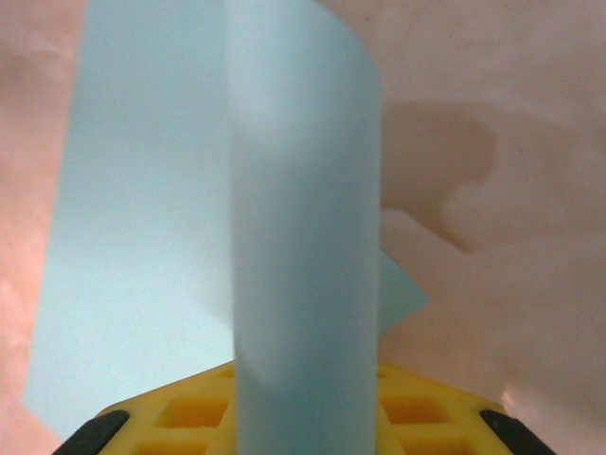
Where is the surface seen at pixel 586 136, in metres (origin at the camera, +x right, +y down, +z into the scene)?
(0.051, -0.017, 0.066)

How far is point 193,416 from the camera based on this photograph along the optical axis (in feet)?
0.230

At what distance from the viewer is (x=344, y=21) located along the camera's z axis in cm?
7.6

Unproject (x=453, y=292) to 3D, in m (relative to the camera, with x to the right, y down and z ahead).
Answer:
(0.033, 0.013, 0.082)

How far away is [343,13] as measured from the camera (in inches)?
3.01

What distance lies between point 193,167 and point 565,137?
8.4 cm

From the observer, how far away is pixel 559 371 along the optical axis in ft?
0.256

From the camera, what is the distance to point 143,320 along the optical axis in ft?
0.400

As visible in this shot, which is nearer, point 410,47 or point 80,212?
point 410,47

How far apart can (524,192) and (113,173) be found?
10.8 centimetres

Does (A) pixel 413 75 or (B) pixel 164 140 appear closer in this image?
(A) pixel 413 75

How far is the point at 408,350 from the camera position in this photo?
90 millimetres

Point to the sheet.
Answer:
(303,246)

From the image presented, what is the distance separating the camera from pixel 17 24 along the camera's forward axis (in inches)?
4.34

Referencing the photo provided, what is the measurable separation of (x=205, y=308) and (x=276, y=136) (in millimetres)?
66

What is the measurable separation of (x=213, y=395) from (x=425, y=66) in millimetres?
76

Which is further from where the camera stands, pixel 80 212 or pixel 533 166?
pixel 80 212

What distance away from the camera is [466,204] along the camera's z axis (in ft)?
0.252
